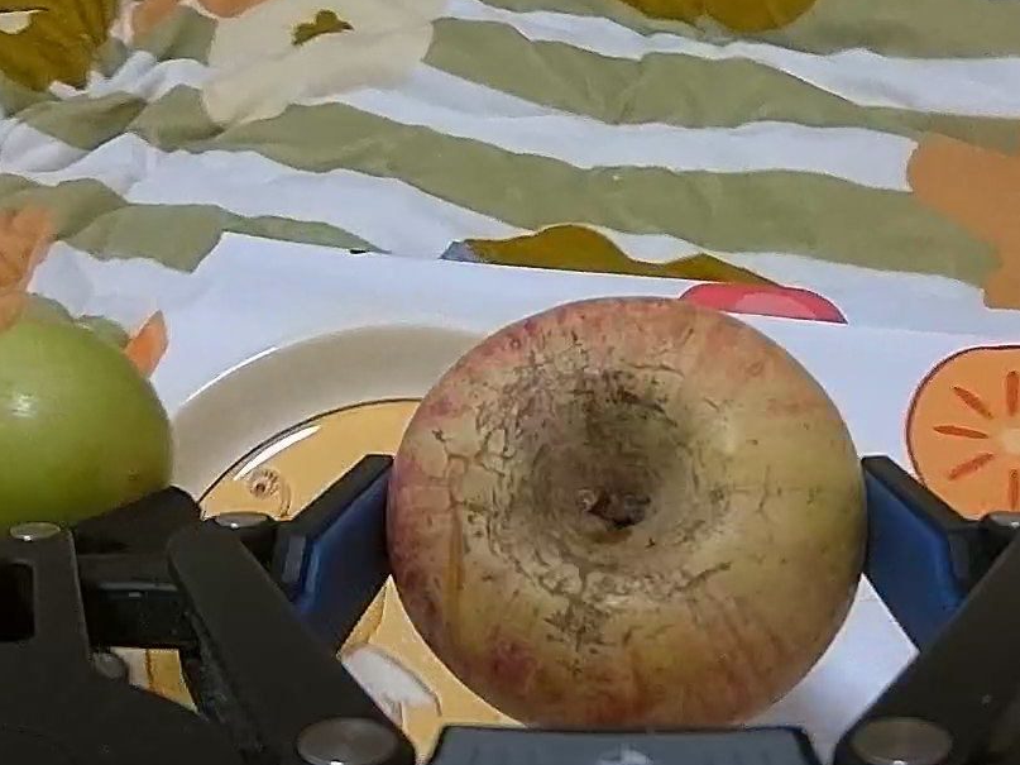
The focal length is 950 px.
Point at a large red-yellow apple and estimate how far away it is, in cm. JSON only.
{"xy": [628, 493], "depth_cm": 11.5}
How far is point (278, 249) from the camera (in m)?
0.419
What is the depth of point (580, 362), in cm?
12.0
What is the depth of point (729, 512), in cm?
11.0
